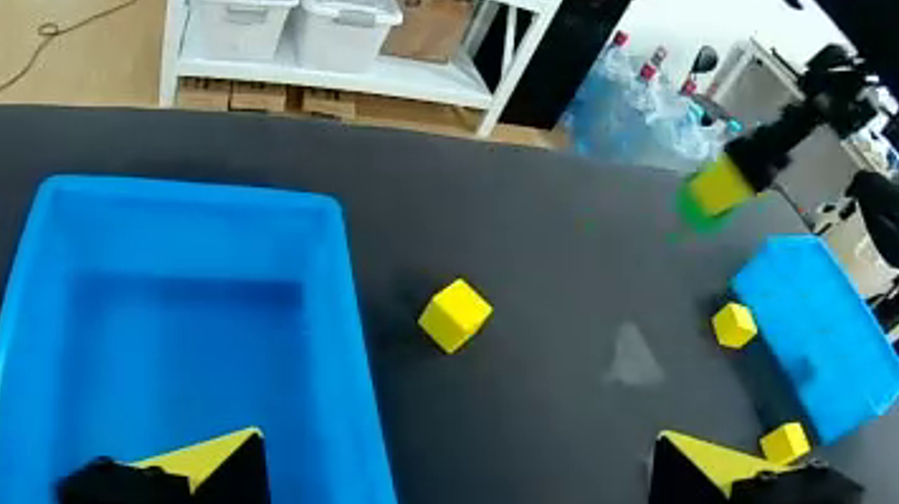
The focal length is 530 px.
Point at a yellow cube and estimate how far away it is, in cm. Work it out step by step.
Pixel: (459, 310)
Endpoints: (431, 338), (478, 291)
Size in the image = sqrt((478 - 431)^2 + (338 - 291)^2) = 66 px
Physical size ≈ 4.2 cm
Distance from the camera = focal length * physical size / size in the image = 530 * 4.2 / 66 = 33.7 cm
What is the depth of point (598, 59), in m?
1.94
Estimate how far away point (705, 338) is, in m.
0.46
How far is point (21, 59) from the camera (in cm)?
122.6
